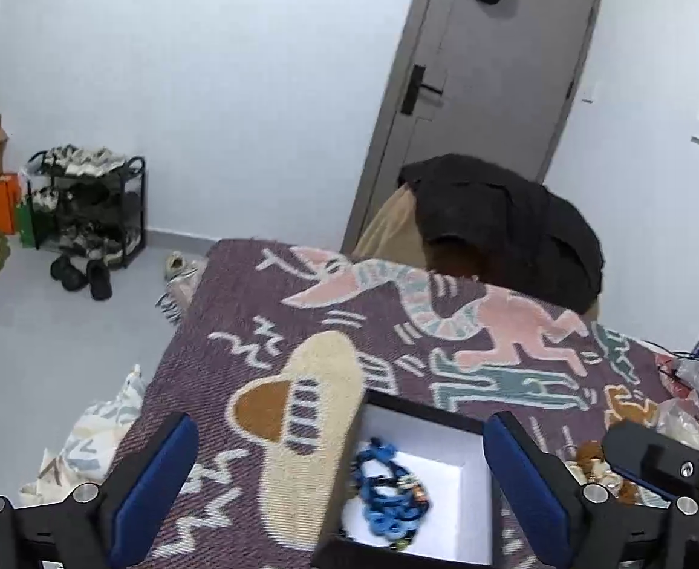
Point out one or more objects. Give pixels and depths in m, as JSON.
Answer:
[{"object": "cloth-covered table", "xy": [312, 312], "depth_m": 0.404}, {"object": "dark jacket", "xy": [511, 221], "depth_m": 0.680}, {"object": "shoe rack", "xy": [94, 209], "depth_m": 1.391}]

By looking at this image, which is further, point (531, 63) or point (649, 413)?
point (531, 63)

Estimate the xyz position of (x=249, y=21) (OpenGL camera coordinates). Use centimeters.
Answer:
(-40.8, 111.9, -124.6)

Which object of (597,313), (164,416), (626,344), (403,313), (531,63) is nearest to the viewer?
(164,416)

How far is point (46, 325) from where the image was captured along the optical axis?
1.115m

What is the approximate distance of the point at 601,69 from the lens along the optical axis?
120.8 centimetres

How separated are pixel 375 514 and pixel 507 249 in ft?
1.978

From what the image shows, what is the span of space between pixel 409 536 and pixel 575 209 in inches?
30.49

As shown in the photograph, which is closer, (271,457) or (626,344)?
(271,457)

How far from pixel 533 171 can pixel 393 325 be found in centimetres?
162.1

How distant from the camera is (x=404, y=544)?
201 mm

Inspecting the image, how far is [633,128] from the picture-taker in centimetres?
104.9

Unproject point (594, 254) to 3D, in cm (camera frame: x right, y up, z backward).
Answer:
(52.6, 7.3, -67.7)

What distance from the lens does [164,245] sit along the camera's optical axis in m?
1.756

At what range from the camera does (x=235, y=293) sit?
0.389 metres

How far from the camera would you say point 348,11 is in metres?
1.253

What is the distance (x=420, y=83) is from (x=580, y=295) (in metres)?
1.185

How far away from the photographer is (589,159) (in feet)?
4.311
